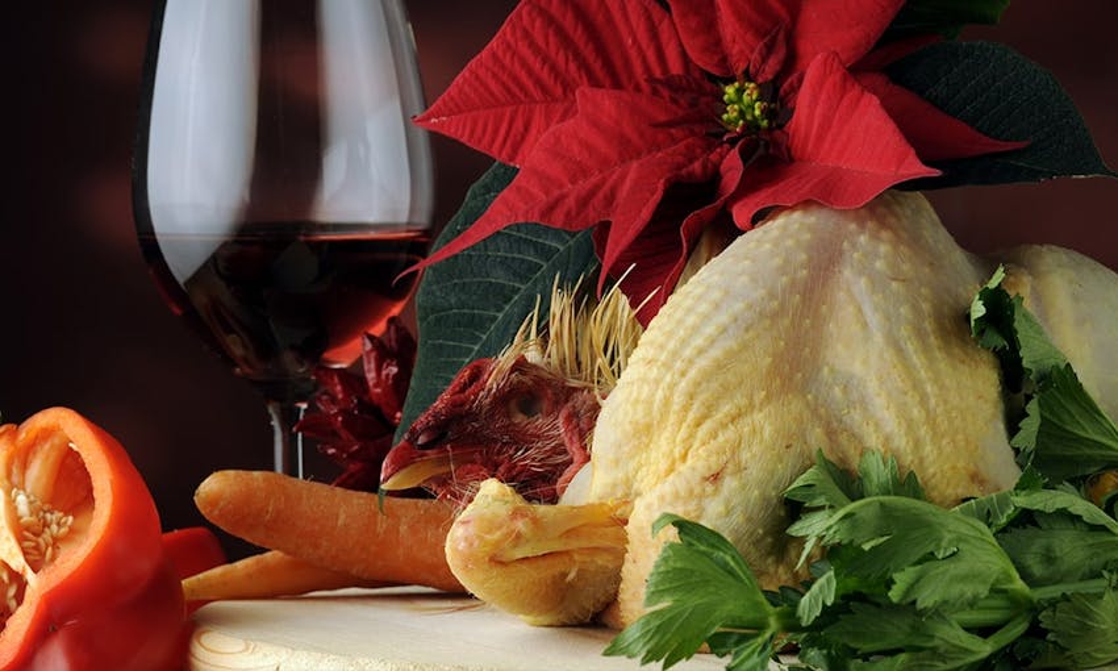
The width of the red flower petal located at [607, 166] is 4.4 centimetres.
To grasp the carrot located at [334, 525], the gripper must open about 2.5 centimetres.
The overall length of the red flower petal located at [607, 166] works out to 9.5 centimetres.
